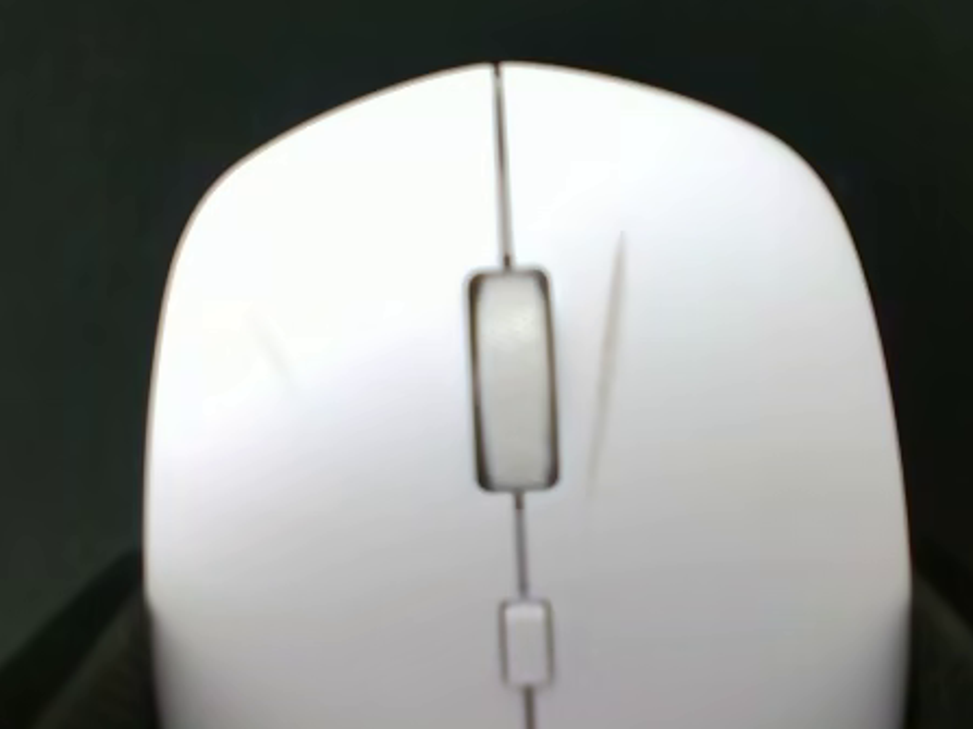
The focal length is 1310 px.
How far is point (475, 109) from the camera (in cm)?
10.8
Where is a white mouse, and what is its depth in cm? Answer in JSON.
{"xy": [527, 473], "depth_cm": 10.5}
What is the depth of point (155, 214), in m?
0.14
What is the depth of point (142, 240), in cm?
14.6
